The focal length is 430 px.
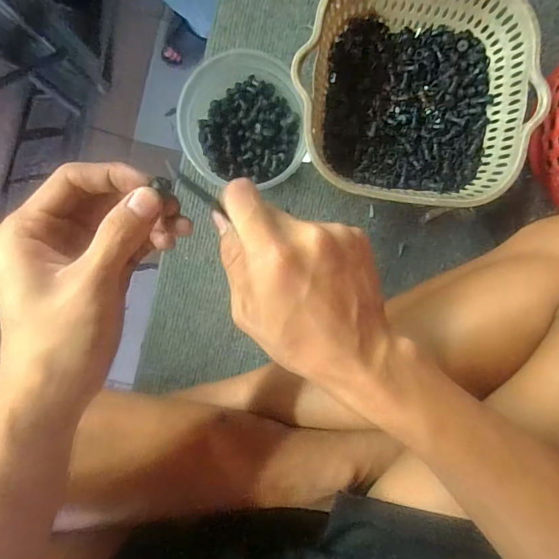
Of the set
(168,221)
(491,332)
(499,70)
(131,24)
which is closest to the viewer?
(168,221)

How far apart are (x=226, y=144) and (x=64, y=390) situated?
0.27 m

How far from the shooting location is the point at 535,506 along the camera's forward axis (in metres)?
0.24

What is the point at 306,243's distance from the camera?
0.727 ft

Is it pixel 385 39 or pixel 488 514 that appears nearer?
pixel 488 514

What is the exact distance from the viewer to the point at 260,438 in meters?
0.37

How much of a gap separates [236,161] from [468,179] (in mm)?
222

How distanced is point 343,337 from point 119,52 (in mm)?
1478

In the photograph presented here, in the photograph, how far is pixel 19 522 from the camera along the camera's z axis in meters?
0.24

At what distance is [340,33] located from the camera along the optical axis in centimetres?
39.6

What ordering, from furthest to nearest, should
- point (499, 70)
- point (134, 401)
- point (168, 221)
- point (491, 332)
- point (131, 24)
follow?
point (131, 24)
point (499, 70)
point (134, 401)
point (491, 332)
point (168, 221)

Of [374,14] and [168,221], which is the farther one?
[374,14]

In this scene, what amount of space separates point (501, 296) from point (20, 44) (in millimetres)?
1053

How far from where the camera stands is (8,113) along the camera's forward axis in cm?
118.9

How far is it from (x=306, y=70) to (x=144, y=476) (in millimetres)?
343

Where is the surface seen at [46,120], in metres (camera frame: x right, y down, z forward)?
(-0.676, -0.461, 1.253)

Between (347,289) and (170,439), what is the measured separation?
203 mm

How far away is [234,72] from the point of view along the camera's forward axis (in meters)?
0.40

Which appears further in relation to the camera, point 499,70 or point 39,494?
point 499,70

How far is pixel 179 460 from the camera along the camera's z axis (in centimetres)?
34.0

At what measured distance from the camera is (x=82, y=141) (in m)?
1.29

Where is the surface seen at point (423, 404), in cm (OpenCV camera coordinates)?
(8.1, 7.0, 24.0)

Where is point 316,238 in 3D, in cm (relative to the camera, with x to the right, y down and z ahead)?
(2.0, -2.1, 22.5)
